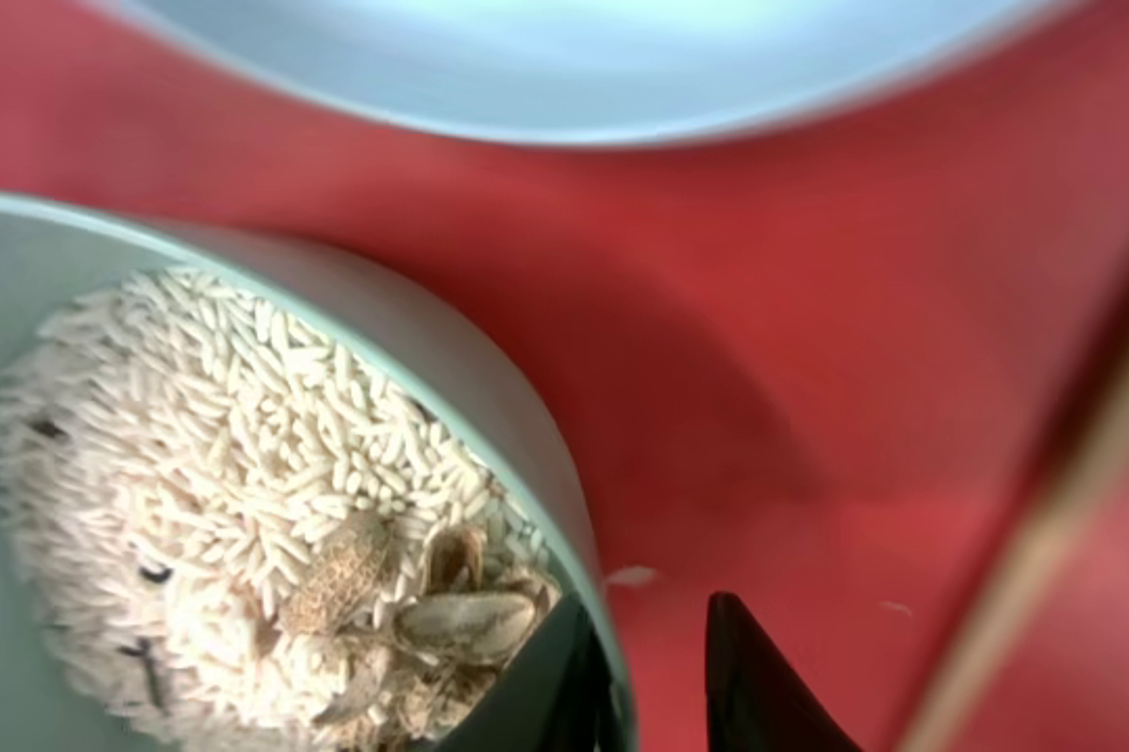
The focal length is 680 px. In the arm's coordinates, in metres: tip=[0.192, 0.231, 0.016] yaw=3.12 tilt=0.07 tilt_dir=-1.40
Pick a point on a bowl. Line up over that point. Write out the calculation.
Bowl: pixel (63, 249)
Going straight down, the gripper lands at: (652, 522)
Gap right in the image ≈ -0.088 m
Gap up in the image ≈ 0.048 m
Image right, in the arm's axes = (cos(yaw), sin(yaw)) = (cos(3.12), sin(3.12)) = (-1.000, 0.022)
Image up, in the arm's axes = (-sin(yaw), cos(yaw)) = (-0.022, -1.000)
Move = gap right × image right + gap up × image up = -0.088 × (-1.000, 0.022) + 0.048 × (-0.022, -1.000) = (0.087, -0.050) m
New position = tip + move = (0.192, 0.231) + (0.087, -0.050) = (0.279, 0.181) m
Distance to move = √(0.087² + (-0.050)²) = 0.100 m
Lined up already (within 0.02 m)? 0.100 ≥ 0.02, so no
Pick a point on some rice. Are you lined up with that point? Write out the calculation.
Rice: pixel (203, 431)
Going straight down, the gripper lands at: (652, 522)
Gap right in the image ≈ -0.073 m
Gap up in the image ≈ 0.017 m
Image right, in the arm's axes = (cos(yaw), sin(yaw)) = (cos(3.12), sin(3.12)) = (-1.000, 0.022)
Image up, in the arm's axes = (-sin(yaw), cos(yaw)) = (-0.022, -1.000)
Move = gap right × image right + gap up × image up = -0.073 × (-1.000, 0.022) + 0.017 × (-0.022, -1.000) = (0.073, -0.019) m
New position = tip + move = (0.192, 0.231) + (0.073, -0.019) = (0.265, 0.212) m
Distance to move = √(0.073² + (-0.019)²) = 0.075 m
Lined up (within 0.02 m)? 0.075 ≥ 0.02, so no
